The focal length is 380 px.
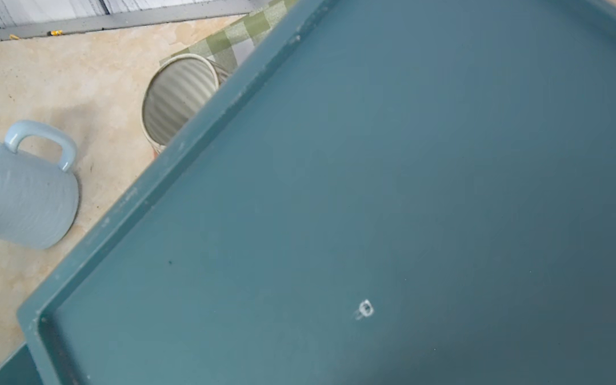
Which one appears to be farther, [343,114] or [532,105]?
[343,114]

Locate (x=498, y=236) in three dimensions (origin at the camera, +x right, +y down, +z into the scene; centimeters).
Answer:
(5.2, 1.1, 9.8)

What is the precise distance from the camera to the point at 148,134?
37.3 centimetres

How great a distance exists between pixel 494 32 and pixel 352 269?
7.8cm

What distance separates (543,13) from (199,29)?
0.465 meters

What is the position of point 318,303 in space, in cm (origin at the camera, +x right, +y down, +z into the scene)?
(0.3, 3.1, 11.2)

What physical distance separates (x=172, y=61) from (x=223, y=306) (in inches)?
12.05

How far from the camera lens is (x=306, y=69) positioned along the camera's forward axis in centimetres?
14.0

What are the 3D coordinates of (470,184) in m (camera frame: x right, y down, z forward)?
(0.047, -0.002, 0.107)

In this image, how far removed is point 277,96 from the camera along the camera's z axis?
0.462 feet

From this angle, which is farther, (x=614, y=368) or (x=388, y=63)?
(x=388, y=63)

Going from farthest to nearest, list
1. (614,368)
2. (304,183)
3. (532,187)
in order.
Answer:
(304,183)
(532,187)
(614,368)

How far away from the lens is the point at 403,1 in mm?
132

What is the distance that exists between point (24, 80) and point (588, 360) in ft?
2.442

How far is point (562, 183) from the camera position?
9.6 cm

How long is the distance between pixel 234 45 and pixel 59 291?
0.379m

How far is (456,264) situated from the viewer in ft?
0.330

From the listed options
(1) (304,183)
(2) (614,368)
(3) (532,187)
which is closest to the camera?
(2) (614,368)

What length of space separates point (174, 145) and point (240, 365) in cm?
7.3

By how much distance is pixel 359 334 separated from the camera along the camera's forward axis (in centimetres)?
10.4

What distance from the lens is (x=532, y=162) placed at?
101 mm

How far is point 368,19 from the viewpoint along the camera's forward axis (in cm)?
13.6

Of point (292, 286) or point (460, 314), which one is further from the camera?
point (292, 286)
